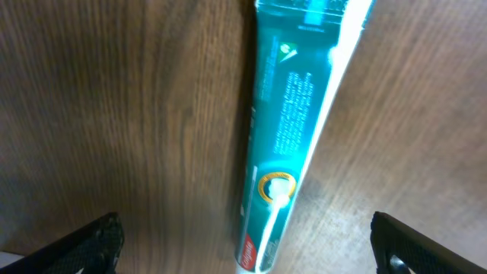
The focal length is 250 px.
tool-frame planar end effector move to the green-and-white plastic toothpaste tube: 2 cm right / 7 cm up.
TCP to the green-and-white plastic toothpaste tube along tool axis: 1 cm.
